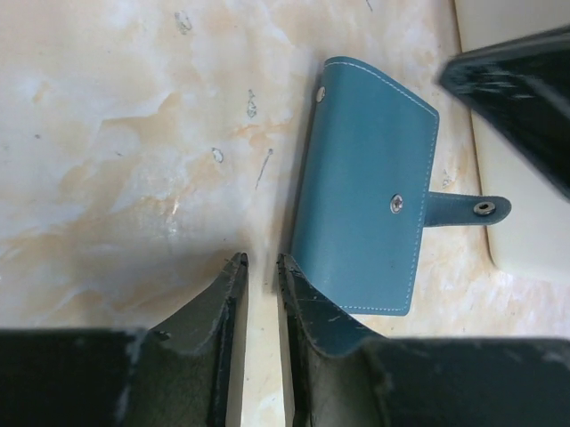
Q: For my depth test, please say which of point [264, 277] and point [150, 76] is the farther object.
A: Looks like point [264, 277].
Q: What's the camera depth reading for point [126, 214]? No need to be exact.
A: Approximately 12 cm.
Q: Checking: how far is point [126, 214] from point [420, 104]? No need to be exact.
A: Around 14 cm.
Q: Point [88, 189] is less than 25 cm from camera, true? Write 1 for yes and 0 for no.
A: 1
Q: From this vantage point, how far off is point [529, 76]? No need to be exact.
A: Depth: 15 cm.
Q: Say the depth of point [425, 241]. No need to be exact.
A: Estimated at 24 cm.
Q: Determine whether point [420, 104] is located at a distance greater than 30 cm from the camera. Write 1 for yes and 0 for no.
A: 0
Q: How far from point [88, 189] is point [529, 76]? No need to be exact.
A: About 17 cm, straight-line.
